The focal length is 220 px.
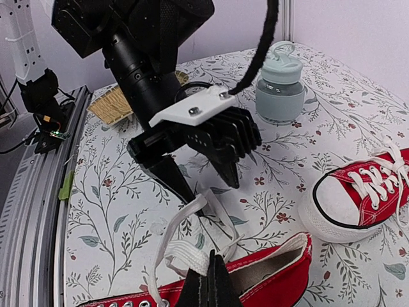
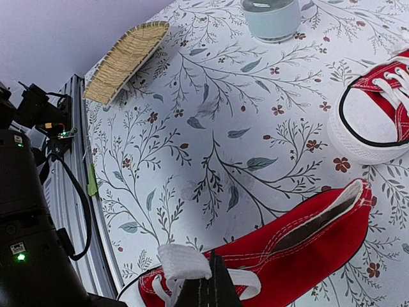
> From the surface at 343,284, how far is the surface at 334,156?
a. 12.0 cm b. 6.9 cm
a
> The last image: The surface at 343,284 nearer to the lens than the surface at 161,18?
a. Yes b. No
a
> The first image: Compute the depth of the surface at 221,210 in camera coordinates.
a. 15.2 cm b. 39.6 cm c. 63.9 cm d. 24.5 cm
d
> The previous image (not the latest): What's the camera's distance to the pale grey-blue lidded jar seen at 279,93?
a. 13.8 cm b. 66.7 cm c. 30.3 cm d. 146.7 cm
c
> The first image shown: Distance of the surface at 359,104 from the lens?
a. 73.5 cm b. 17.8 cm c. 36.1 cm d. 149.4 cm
c
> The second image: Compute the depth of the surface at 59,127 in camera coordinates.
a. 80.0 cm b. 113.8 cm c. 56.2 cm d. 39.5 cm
d
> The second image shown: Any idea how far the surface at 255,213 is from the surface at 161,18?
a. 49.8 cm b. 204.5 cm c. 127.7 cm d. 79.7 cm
a
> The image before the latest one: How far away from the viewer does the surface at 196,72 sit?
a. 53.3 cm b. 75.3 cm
a
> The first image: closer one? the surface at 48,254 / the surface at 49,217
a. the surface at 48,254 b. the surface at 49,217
a
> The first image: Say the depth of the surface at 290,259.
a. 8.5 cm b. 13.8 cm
b
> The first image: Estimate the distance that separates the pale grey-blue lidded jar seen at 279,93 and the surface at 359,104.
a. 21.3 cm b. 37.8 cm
a
